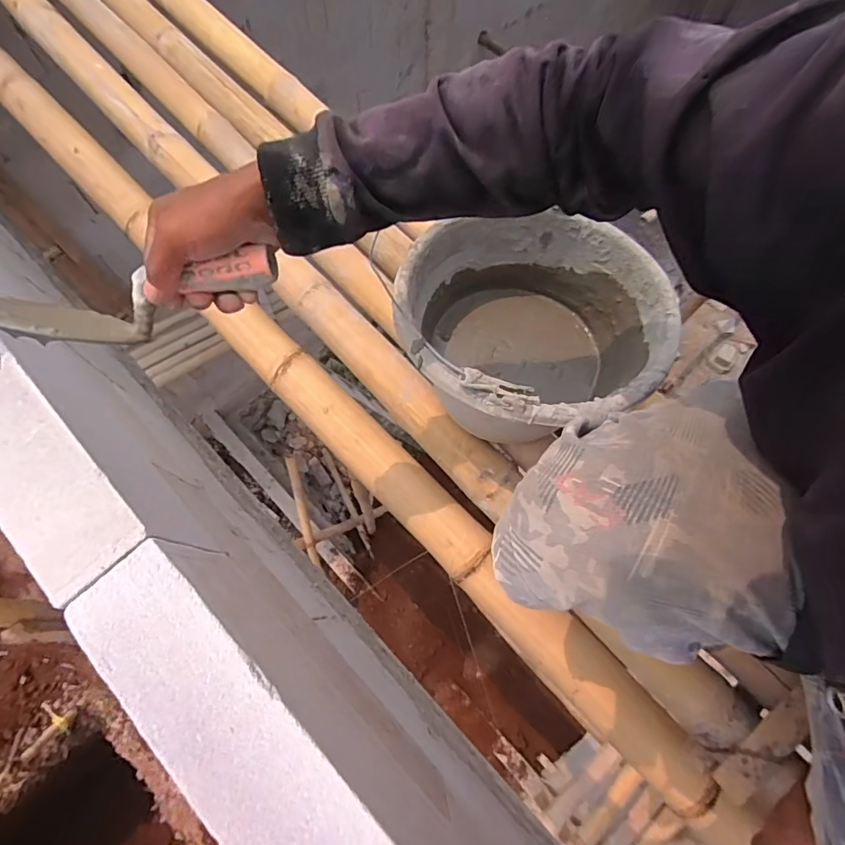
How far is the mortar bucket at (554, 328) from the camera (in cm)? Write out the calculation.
Edges: (394, 324), (681, 324)
Real size ≈ 32.7 cm
Size in pixels = 681 - 394 = 287 px
Focal length ≈ 500 px
Depth = focal length × real size / size in pixels = 500 × 32.7 / 287 = 57.0 cm
